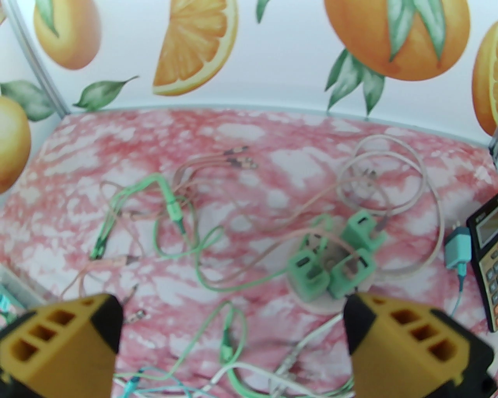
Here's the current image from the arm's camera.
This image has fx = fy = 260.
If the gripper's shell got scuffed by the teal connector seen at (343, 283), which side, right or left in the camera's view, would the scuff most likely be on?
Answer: right
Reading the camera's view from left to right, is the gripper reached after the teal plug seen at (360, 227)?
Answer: no
